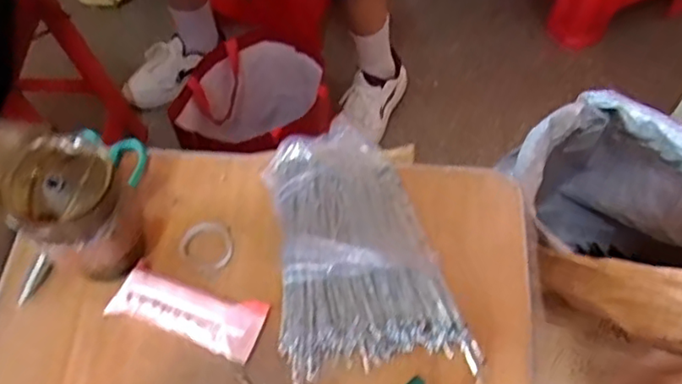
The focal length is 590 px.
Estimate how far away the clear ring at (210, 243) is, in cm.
53.9
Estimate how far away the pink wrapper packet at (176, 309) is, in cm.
50.0
